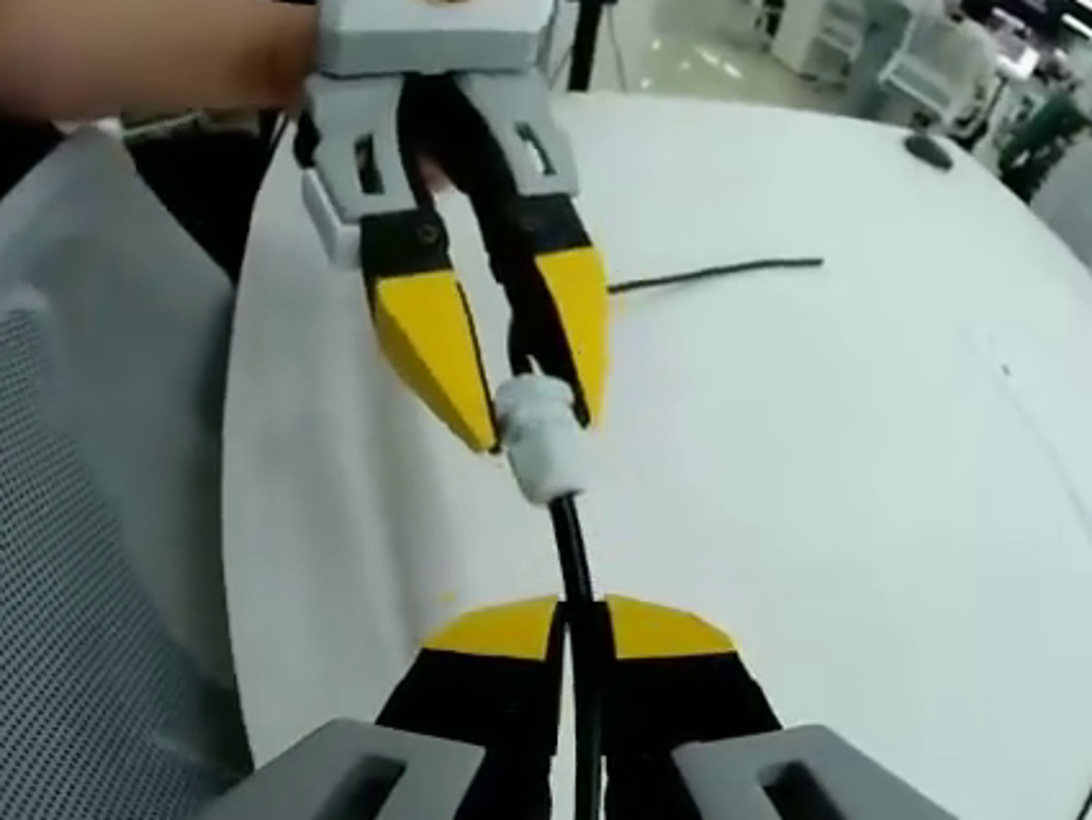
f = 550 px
Operator: Give me the width of the gland, please. [centimetres] Just the number.
Robot: 1.9
Operator: Report the longest visible dimension of the gland. [centimetres] Just the number.
Robot: 3.2
